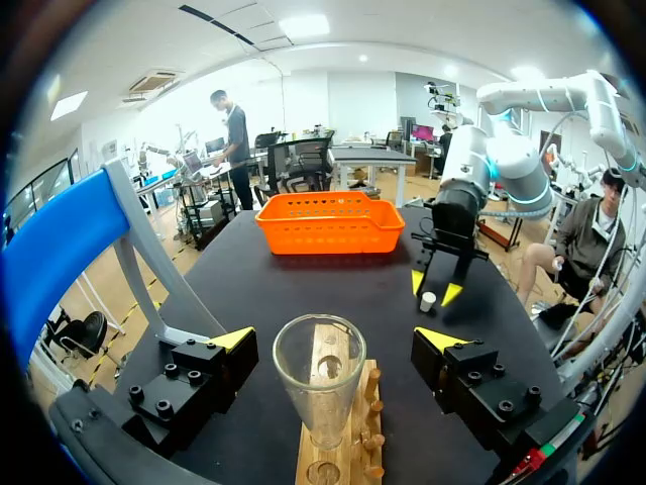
### What is the distance between the camera and the spot at (443, 154)?
About 3538 mm from the camera.

### Give an estimate of the distance between the spot at (488, 318) and the spot at (329, 72).
approx 5313 mm

### how far away is the spot at (262, 154) from the camera in this shot
2107 mm or so.

### the camera and the spot at (488, 318) more than 660 mm apart? Answer yes or no.
no

### please estimate depth for the spot at (261, 218)
421 mm.

### Find out if the spot at (329, 72) is farther than 7000 mm from the camera
Answer yes or no.
no

### Which one is closer up, the spot at (346, 195) or the spot at (274, 263)?
The spot at (274, 263), it seems.

